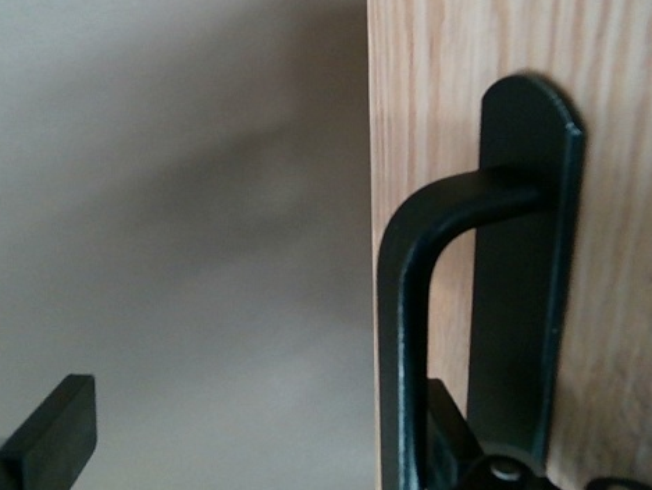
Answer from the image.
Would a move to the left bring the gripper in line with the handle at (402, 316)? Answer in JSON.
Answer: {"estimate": false}
